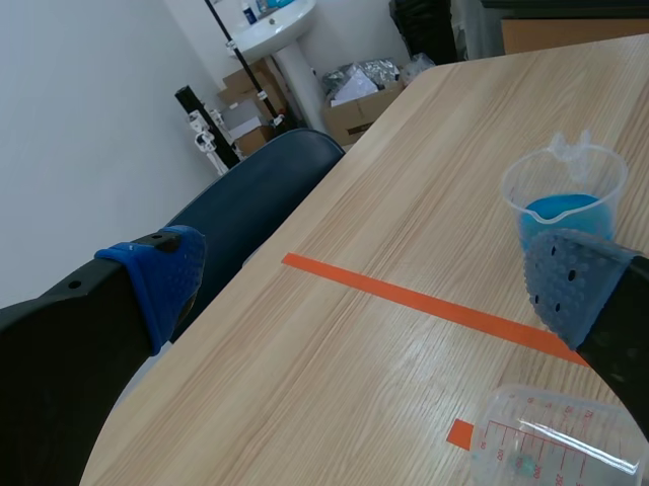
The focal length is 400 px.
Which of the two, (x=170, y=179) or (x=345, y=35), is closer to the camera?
(x=170, y=179)

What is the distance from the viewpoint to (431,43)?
2319 millimetres

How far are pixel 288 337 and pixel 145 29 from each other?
2120 mm

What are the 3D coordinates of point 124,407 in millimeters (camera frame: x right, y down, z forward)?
(-258, 200, 501)

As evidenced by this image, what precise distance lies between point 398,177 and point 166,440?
454mm

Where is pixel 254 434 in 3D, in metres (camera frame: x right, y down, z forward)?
(-0.073, 0.182, 0.391)

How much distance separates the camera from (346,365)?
402mm

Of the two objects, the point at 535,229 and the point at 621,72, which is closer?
the point at 535,229

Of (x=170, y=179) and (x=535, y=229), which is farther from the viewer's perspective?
(x=170, y=179)

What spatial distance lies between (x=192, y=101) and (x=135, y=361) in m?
1.969

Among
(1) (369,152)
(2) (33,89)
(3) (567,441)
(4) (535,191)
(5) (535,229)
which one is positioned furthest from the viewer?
(2) (33,89)

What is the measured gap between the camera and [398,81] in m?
2.317

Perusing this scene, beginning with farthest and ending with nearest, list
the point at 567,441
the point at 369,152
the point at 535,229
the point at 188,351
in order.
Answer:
the point at 369,152, the point at 188,351, the point at 535,229, the point at 567,441

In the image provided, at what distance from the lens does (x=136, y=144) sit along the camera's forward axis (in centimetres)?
156.3

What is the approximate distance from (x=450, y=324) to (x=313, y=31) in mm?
2437

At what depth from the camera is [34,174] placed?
1.066 metres

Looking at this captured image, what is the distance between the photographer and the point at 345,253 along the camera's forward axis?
0.525m

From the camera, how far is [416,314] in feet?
1.339

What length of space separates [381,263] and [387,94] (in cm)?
204.9

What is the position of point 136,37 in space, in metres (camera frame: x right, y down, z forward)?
(-0.900, -1.000, 1.855)

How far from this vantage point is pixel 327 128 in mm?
2569

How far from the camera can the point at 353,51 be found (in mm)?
2466

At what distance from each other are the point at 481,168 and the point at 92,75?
1.506 meters
